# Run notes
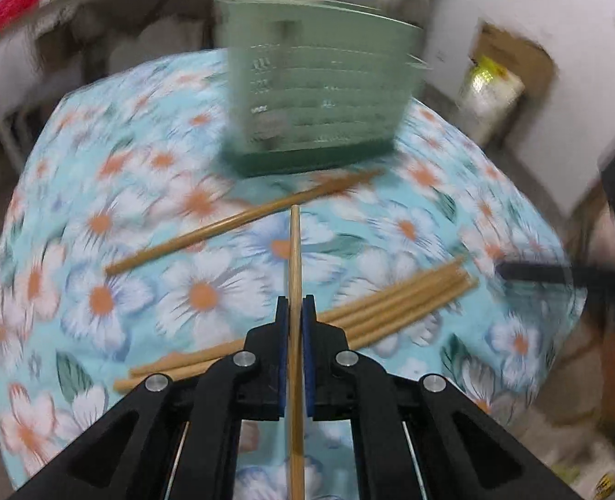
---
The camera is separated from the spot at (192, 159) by 22 centimetres.
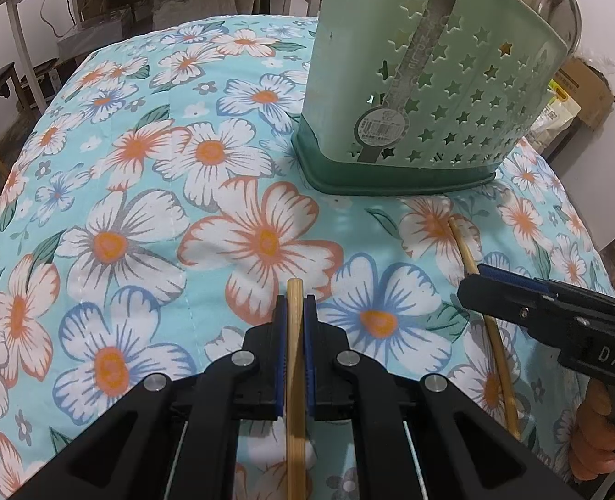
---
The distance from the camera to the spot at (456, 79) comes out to 10 centimetres.
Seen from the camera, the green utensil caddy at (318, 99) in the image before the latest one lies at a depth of 21 centimetres.
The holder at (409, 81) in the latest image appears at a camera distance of 10 centimetres.
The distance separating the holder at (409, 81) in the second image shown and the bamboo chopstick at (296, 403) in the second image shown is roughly 14 centimetres.
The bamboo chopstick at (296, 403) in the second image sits 10 centimetres from the camera.
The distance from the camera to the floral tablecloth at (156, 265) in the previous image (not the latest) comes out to 16 centimetres.
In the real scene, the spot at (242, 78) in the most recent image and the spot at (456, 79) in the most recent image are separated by 16 centimetres, point to point.
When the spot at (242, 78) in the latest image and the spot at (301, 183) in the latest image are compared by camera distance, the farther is the spot at (242, 78) in the latest image.
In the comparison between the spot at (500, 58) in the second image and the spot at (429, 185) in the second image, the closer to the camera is the spot at (500, 58) in the second image.
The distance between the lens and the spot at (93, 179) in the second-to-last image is 19 centimetres.
